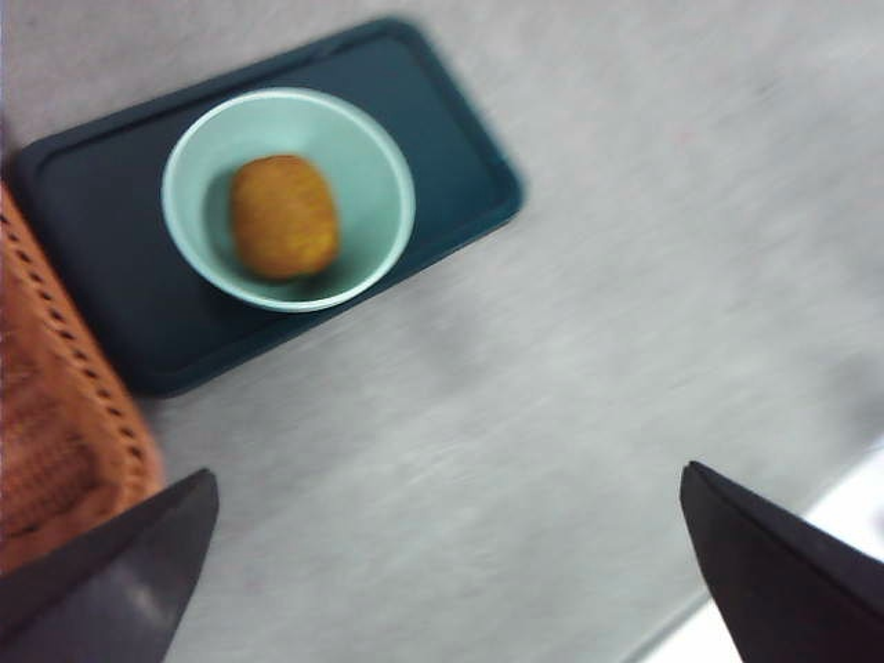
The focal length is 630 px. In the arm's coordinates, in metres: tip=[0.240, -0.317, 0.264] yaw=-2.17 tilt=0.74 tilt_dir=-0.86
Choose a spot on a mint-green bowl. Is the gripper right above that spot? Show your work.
Mint-green bowl: at (308, 123)
Where the gripper would land: (359, 535)
Error right in the picture ≈ -0.042 m
Error up in the picture ≈ 0.221 m
Picture right, in the arm's axes = (cos(yaw), sin(yaw)) = (cos(-2.17), sin(-2.17)) = (-0.564, -0.826)
Picture up, in the arm's axes = (-sin(yaw), cos(yaw)) = (0.826, -0.564)
Move = error right × picture right + error up × picture up = -0.042 × (-0.564, -0.826) + 0.221 × (0.826, -0.564) = (0.206, -0.090) m
New position = tip + move = (0.240, -0.317) + (0.206, -0.090) = (0.446, -0.407) m
Length of the move = √(0.206² + (-0.090)²) = 0.225 m
Lined up (within 0.02 m)? 0.225 ≥ 0.02, so no
